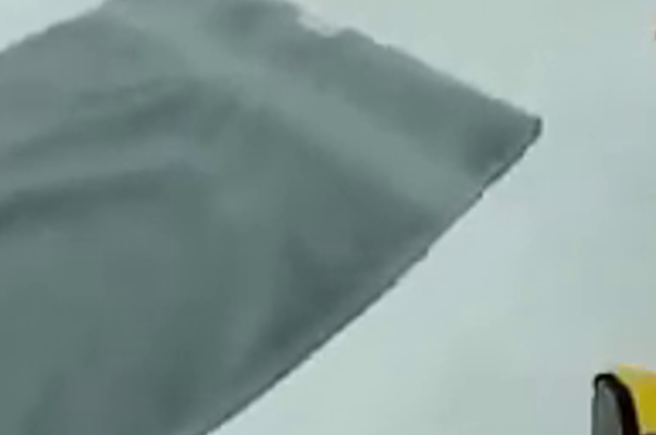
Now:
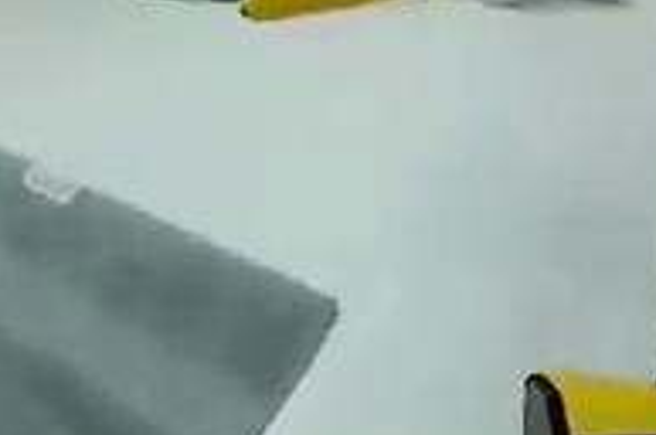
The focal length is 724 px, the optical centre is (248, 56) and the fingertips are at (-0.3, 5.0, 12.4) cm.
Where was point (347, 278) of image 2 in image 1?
[550, 108]
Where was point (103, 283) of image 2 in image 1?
[355, 91]
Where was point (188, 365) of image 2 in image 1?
[418, 149]
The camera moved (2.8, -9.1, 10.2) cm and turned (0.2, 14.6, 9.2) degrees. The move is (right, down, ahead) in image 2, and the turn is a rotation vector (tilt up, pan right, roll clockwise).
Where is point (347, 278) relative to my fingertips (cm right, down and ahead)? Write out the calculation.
Match in image 1: (550, 108)
Lens distortion: noticeable, but triangulation still works here
With the camera's turn undone = (550, 108) rotated by (-0.2, -14.6, -9.2) degrees = (355, 75)
Disparity in y = 75 - 278 = -203 px
Pixels from centre = 75 - 56 = 19 px
Depth = (focal length × move down - pixels from centre × move ahead) / disparity = (724 × (-9.1) - 19 × 10.2) / (-203) = (-6588.4 - 193.8) / (-203) = -6782.2 / (-203) = 33.4 cm
Right of the camera ≈ 4.8 cm
Down from the camera ≈ 10.6 cm
From the fingertips = (right, down, depth) - fingertips = (4.8, 10.6, 33.4) - (-0.3, 5.0, 12.4) = (5.1, 5.6, 21.0) cm
Between the fingers? no
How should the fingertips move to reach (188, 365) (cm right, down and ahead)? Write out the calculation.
Match in image 1: (418, 149)
Lens distortion: too large to triangulate
Depth by eye ≈ 29.8 cm
Right of the camera ≈ -2.6 cm
Down from the camera ≈ 13.6 cm
From the fingertips = (right, down, depth) - fingertips = (-2.6, 13.6, 29.8) - (-0.3, 5.0, 12.4) = (-2.3, 8.6, 17.4) cm
Between the fingers? no
